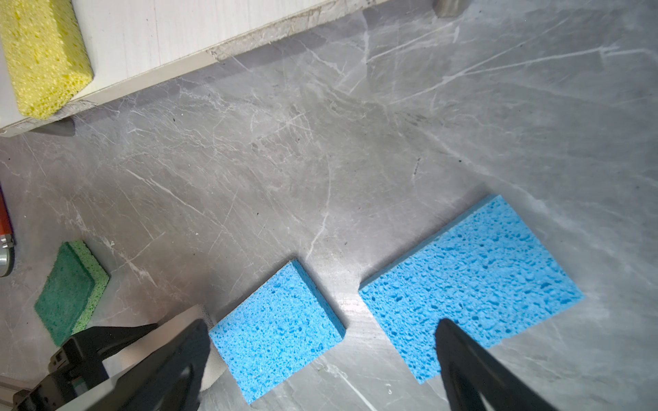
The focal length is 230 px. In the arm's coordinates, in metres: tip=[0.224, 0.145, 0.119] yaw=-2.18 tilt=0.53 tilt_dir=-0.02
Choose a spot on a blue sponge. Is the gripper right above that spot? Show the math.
Blue sponge: pixel (480, 276)
Spot straight below the gripper: (362, 260)
Offset right in the image ≈ 0.084 m
Offset up in the image ≈ 0.000 m
Image right, in the arm's axes = (cos(yaw), sin(yaw)) = (cos(-2.18), sin(-2.18)) = (-0.572, -0.820)
Image up, in the arm's axes = (-sin(yaw), cos(yaw)) = (0.820, -0.572)
Move = offset right * image right + offset up * image up = 0.084 * (-0.572, -0.820) + 0.000 * (0.820, -0.572) = (-0.048, -0.069) m
New position = tip + move = (0.224, 0.145) + (-0.048, -0.069) = (0.176, 0.076) m
Length of the move = sqrt((-0.048)^2 + (-0.069)^2) = 0.084 m
Lined up (within 0.02 m)? 0.084 >= 0.02, so no
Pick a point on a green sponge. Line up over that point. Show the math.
Green sponge: pixel (76, 283)
Spot straight below the gripper: (362, 260)
Offset right in the image ≈ -0.347 m
Offset up in the image ≈ -0.051 m
Image right, in the arm's axes = (cos(yaw), sin(yaw)) = (cos(-2.18), sin(-2.18)) = (-0.572, -0.820)
Image up, in the arm's axes = (-sin(yaw), cos(yaw)) = (0.820, -0.572)
Move = offset right * image right + offset up * image up = -0.347 * (-0.572, -0.820) + (-0.051) * (0.820, -0.572) = (0.157, 0.314) m
New position = tip + move = (0.224, 0.145) + (0.157, 0.314) = (0.381, 0.459) m
Length of the move = sqrt(0.157^2 + 0.314^2) = 0.351 m
Lined up already (within 0.02 m)? 0.351 >= 0.02, so no
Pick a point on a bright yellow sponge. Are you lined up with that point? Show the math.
Bright yellow sponge: pixel (49, 66)
Spot straight below the gripper: (362, 260)
Offset right in the image ≈ -0.248 m
Offset up in the image ≈ 0.151 m
Image right, in the arm's axes = (cos(yaw), sin(yaw)) = (cos(-2.18), sin(-2.18)) = (-0.572, -0.820)
Image up, in the arm's axes = (-sin(yaw), cos(yaw)) = (0.820, -0.572)
Move = offset right * image right + offset up * image up = -0.248 * (-0.572, -0.820) + 0.151 * (0.820, -0.572) = (0.266, 0.117) m
New position = tip + move = (0.224, 0.145) + (0.266, 0.117) = (0.490, 0.262) m
Length of the move = sqrt(0.266^2 + 0.117^2) = 0.291 m
Lined up (within 0.02 m)? 0.291 >= 0.02, so no
